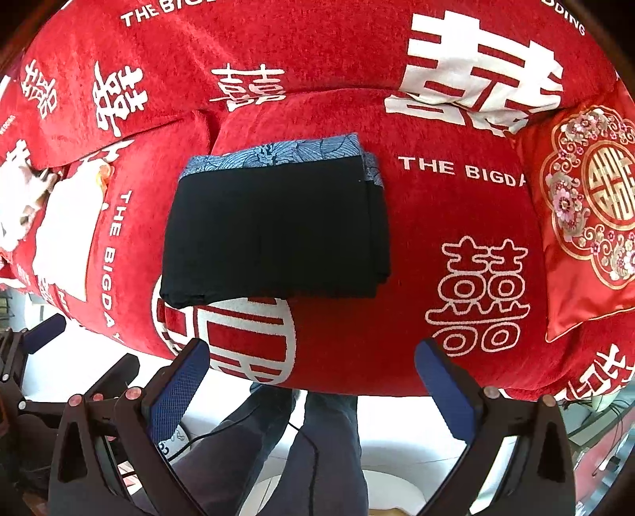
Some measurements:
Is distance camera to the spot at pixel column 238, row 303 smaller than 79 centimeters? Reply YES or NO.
YES

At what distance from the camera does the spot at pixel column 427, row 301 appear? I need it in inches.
11.7 inches

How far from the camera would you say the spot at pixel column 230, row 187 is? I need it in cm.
27.8 centimeters

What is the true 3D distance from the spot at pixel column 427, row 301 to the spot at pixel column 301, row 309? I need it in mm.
169 millimeters

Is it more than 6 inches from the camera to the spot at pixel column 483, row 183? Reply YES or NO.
YES

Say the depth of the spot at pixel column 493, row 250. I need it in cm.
29.1 centimeters

